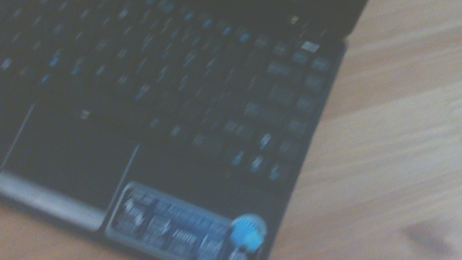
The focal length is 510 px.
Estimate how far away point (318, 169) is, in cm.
39.4
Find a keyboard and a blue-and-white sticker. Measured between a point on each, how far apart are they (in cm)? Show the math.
Keyboard: pixel (214, 91), depth ≈ 39.4 cm
Blue-and-white sticker: pixel (218, 247), depth ≈ 36.2 cm
Difference across the image ≈ 11.3 cm
Depth difference = 39.4 - 36.2 = 3.2 cm
Distance = √(difference across the image² + depth difference²) = √(11.3² + 3.2²) = 11.7 cm
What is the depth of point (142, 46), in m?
0.403
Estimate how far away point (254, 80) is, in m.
0.399
